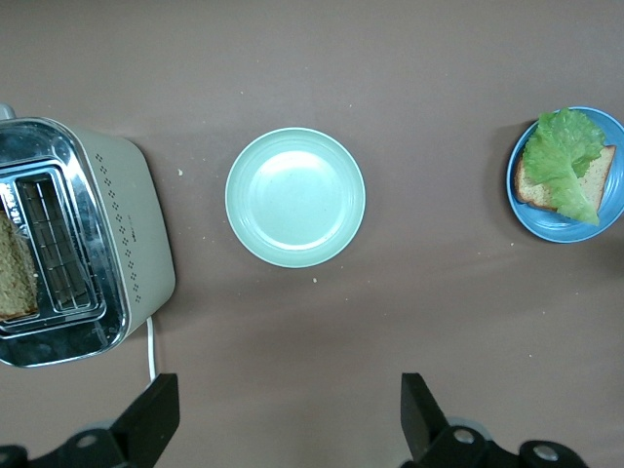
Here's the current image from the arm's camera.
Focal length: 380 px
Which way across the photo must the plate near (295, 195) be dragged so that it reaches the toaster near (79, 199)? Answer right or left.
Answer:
left
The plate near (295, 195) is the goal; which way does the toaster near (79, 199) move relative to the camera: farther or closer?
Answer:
farther
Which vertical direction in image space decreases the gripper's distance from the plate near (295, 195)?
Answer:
up
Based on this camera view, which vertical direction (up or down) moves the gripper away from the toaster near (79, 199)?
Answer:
down
